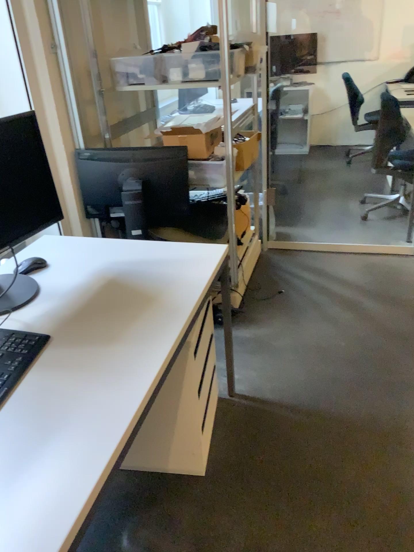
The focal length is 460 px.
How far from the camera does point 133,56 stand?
262 centimetres

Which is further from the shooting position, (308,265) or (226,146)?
(308,265)

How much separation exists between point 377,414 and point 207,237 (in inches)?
49.0

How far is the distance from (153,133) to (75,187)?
622mm

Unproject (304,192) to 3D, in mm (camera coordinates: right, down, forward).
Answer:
(936, -746, 4398)

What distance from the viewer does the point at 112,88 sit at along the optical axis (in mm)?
2605

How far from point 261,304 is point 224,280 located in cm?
26

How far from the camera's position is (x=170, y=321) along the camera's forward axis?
1.29 m

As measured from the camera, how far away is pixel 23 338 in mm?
1241

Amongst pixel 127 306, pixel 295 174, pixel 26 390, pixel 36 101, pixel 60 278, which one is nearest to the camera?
pixel 26 390

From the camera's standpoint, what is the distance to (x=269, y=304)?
2.72m

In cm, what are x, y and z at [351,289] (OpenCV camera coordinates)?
(88, 11, 278)

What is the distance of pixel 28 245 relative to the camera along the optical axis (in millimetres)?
1862

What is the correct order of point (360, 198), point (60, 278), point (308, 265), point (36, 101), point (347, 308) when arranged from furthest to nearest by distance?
point (360, 198) > point (308, 265) > point (347, 308) > point (36, 101) > point (60, 278)

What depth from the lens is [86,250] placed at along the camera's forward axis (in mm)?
1763

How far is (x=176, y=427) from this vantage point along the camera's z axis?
159 cm

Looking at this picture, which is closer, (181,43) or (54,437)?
(54,437)

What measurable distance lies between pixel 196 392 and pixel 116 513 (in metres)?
0.49

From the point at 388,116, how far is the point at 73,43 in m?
2.29

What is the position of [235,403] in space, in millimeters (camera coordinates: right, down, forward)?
(125, 576, 1990)

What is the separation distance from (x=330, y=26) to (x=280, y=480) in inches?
95.2

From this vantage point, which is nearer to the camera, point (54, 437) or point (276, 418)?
point (54, 437)

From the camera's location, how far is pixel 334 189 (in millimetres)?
4426
